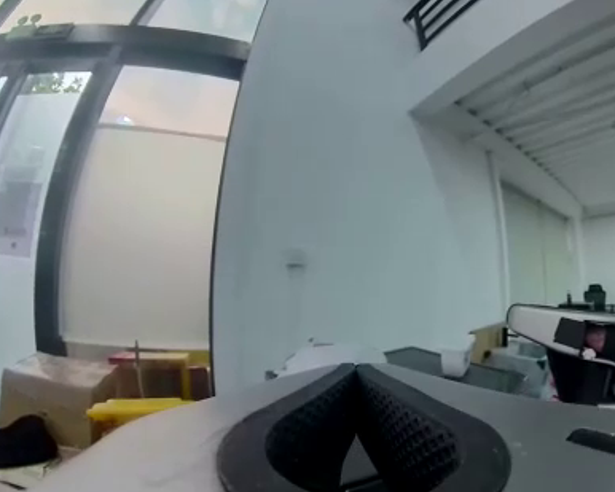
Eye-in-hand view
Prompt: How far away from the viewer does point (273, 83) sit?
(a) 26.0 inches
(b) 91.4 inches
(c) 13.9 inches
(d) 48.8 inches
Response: d

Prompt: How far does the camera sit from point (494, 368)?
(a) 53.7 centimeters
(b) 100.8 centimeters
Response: a

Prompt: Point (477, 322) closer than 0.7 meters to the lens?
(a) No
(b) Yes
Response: a

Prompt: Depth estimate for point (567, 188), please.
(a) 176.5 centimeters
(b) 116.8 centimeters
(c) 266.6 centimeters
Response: c

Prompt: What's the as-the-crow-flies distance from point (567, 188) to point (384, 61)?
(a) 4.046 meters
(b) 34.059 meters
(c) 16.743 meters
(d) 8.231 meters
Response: a

